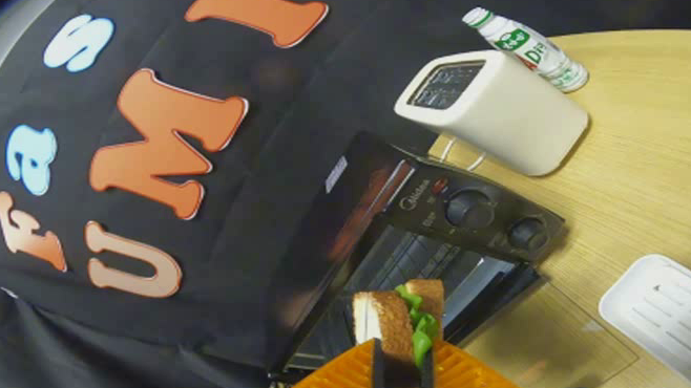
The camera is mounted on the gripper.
Depth of the point at (657, 384) from the viewer? Answer in cm.

12.7 cm

If you stretched a string from the point at (488, 376) straight to the black toaster oven near (446, 237), how long would it be? Answer in cm.

16.9 cm

Would you say the white pop-up toaster near (499, 108) is behind the black toaster oven near (446, 237), depth-wise, from the camera's view? Write 1 for yes and 0 for no.

1

Say how much deeper the point at (180, 54) sits than the point at (399, 201). Answer in cm.

33.9 cm

